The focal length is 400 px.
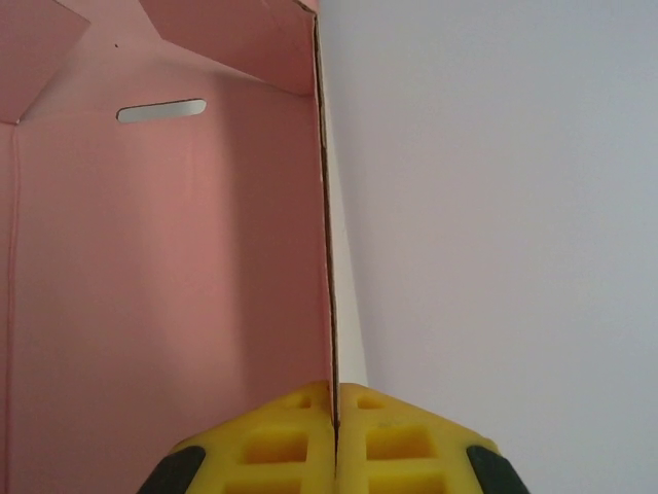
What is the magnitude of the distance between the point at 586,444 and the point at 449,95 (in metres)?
0.447

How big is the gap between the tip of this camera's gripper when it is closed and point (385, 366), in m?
0.482

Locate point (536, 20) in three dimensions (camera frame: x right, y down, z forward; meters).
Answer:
(0.234, -0.258, 0.453)

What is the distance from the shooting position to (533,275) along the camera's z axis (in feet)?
1.561

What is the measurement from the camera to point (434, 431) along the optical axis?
6.9cm

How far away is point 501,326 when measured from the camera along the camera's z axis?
1.621 feet

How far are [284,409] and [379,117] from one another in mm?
502

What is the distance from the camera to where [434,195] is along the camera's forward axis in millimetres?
512

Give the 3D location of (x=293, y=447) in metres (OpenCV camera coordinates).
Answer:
(-0.007, 0.036, 0.072)

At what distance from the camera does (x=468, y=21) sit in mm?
480

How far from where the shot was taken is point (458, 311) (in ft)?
1.682

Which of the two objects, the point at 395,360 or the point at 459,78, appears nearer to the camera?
the point at 459,78

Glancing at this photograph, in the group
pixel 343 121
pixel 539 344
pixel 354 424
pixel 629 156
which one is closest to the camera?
pixel 354 424

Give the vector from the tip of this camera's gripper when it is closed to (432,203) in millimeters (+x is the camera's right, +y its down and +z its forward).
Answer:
(129, -91, 421)

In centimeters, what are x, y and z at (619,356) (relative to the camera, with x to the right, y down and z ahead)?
(32.5, 12.4, 44.7)

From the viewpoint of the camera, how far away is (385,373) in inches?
21.77

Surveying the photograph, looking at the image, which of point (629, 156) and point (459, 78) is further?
point (459, 78)

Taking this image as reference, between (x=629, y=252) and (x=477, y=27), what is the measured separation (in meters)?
0.312

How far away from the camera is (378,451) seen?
0.072 m

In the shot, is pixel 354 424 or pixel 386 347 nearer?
pixel 354 424

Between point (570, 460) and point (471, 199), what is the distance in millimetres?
334

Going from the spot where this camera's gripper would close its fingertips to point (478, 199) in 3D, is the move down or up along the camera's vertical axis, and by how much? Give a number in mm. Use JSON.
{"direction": "up", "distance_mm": 94}

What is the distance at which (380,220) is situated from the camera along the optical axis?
0.542m

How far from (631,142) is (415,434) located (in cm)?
49.4

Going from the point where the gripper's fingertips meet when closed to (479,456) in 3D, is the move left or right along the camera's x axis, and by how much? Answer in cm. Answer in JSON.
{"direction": "right", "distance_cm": 2.2}

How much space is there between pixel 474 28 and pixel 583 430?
0.494 meters

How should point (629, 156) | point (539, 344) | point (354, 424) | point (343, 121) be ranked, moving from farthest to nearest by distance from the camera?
point (343, 121) → point (539, 344) → point (629, 156) → point (354, 424)
